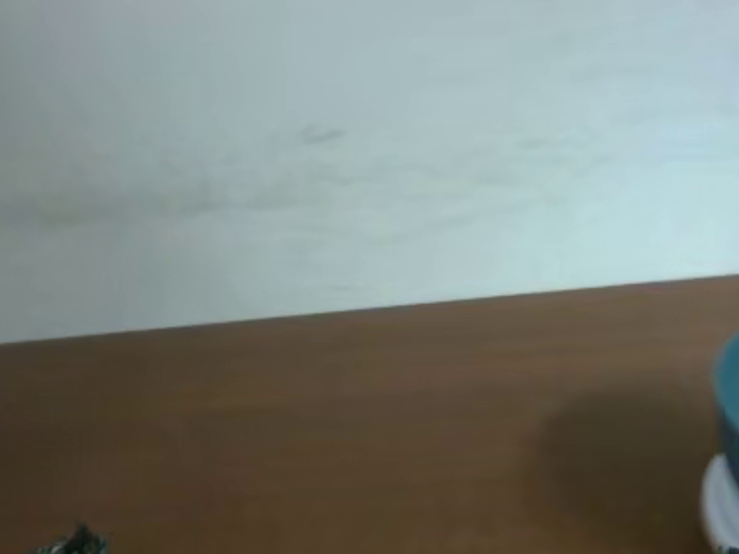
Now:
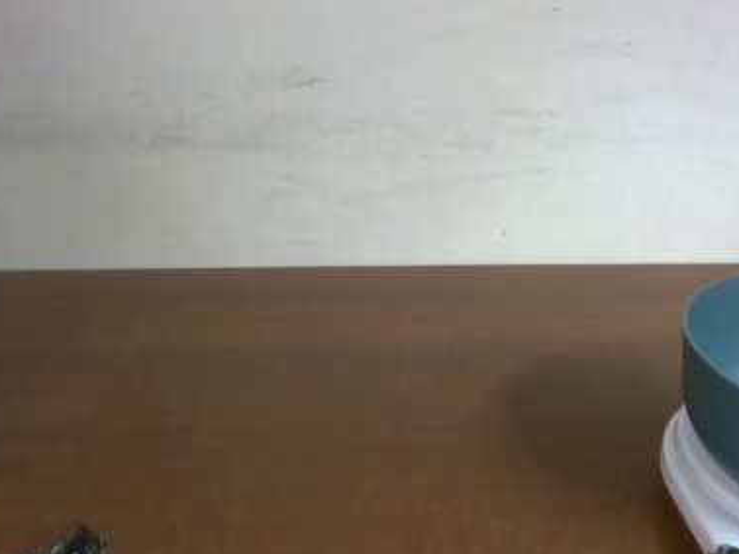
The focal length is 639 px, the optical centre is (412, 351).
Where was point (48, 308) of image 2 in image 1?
[99, 375]
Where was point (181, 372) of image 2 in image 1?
[226, 436]
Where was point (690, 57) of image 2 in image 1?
[711, 72]
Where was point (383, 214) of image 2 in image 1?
[411, 255]
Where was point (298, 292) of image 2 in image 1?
[334, 340]
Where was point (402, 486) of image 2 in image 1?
[443, 549]
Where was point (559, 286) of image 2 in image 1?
[593, 313]
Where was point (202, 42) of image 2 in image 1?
[223, 109]
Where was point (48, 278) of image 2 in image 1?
[97, 343]
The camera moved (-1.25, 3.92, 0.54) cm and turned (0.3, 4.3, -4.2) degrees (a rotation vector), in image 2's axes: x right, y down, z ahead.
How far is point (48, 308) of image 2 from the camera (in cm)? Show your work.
Same point in image 1: (99, 375)
Lens distortion: small
With the camera's turn undone = (99, 375) rotated by (-0.3, -4.3, 4.2) degrees = (36, 354)
Shift in y = 354 - 308 = 46 px
Pixels from centre = 354 - 351 = 3 px
Depth = (focal length * move down - pixels from centre * move ahead) / shift = (639 * 3.92 - 3 * 0.54) / 46 = (2504.88 - 1.62) / 46 = 2503.26 / 46 = 54.4 cm
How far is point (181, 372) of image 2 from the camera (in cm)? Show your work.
Same point in image 1: (226, 436)
Lens distortion: small
With the camera's turn undone = (226, 436) rotated by (-0.3, -4.3, 4.2) degrees = (167, 426)
Shift in y = 426 - 372 = 54 px
Pixels from centre = 426 - 351 = 75 px
Depth = (focal length * move down - pixels from centre * move ahead) / shift = (639 * 3.92 - 75 * 0.54) / 54 = (2504.88 - 40.5) / 54 = 2464.38 / 54 = 45.6 cm
